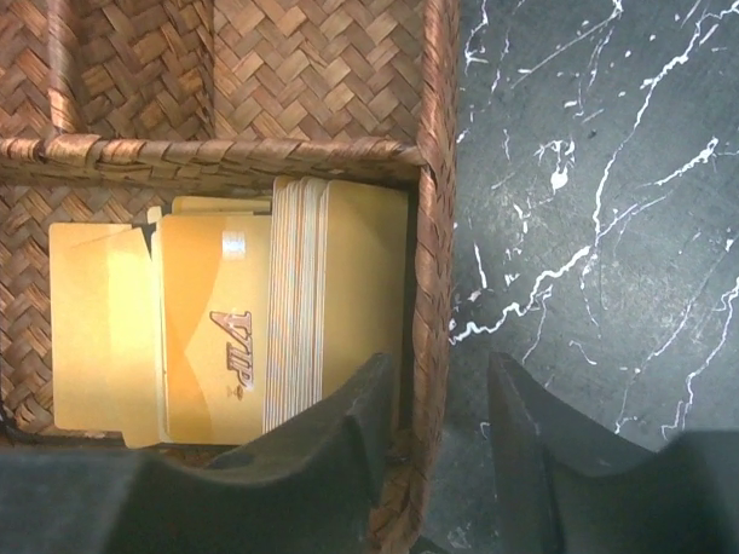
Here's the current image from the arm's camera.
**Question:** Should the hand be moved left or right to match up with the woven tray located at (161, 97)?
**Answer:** The woven tray? left.

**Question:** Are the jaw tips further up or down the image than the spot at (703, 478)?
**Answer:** In the image, the jaw tips appear further up.

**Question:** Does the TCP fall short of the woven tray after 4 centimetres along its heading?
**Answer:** Yes

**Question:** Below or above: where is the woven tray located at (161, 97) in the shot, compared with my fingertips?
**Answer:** In the shot, the woven tray located at (161, 97) is above the fingertips.

